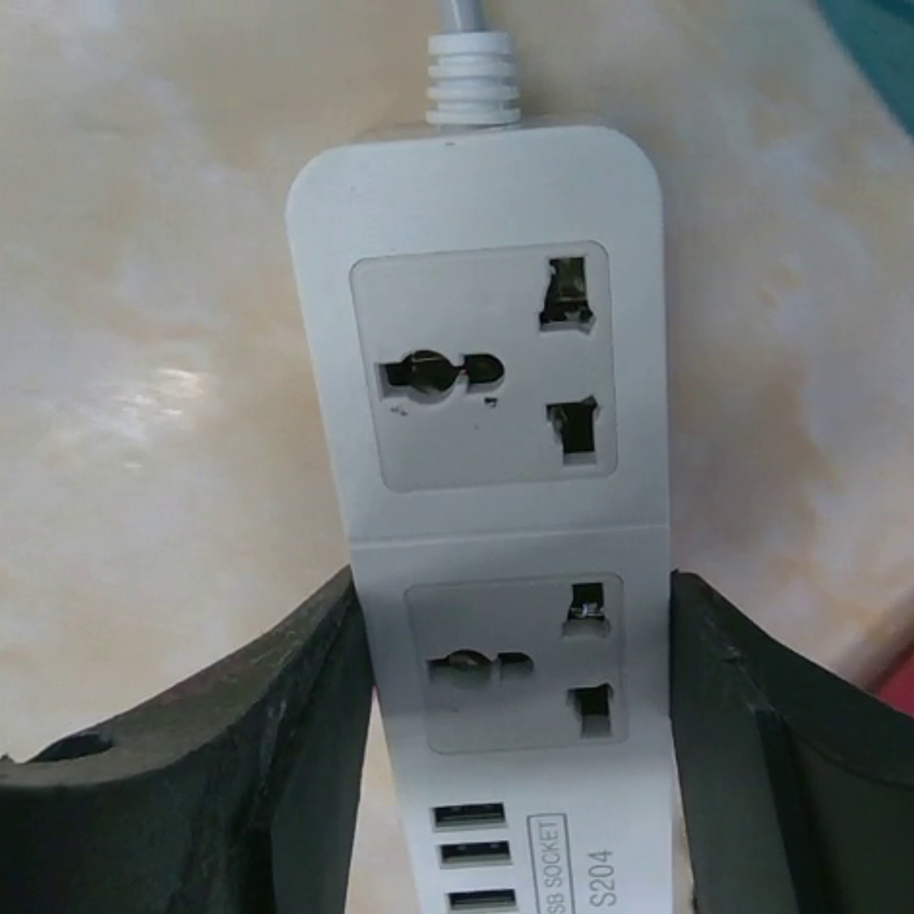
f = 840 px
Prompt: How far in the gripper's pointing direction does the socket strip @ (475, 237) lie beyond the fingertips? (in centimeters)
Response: 1.0

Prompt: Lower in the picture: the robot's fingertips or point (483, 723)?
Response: point (483, 723)

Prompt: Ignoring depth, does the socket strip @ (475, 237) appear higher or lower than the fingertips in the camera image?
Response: higher

